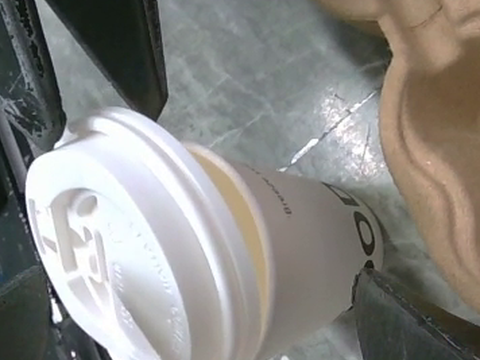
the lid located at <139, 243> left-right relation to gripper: Left
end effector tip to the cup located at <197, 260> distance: 2.1 centimetres
